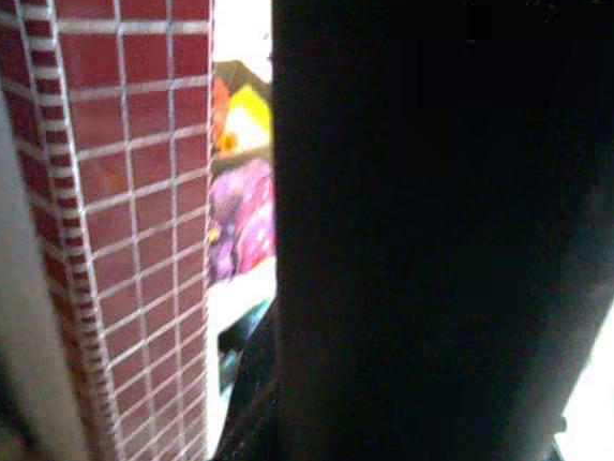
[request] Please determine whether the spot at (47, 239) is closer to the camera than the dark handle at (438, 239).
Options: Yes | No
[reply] No
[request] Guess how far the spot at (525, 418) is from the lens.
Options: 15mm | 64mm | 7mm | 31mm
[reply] 64mm
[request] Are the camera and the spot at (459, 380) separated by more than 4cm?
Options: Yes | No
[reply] Yes
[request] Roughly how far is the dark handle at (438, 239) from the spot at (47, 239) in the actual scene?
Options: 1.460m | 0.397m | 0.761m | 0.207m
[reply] 0.397m
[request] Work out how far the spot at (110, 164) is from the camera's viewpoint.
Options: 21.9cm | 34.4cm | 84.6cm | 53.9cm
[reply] 34.4cm
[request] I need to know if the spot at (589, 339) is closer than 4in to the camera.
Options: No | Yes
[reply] Yes
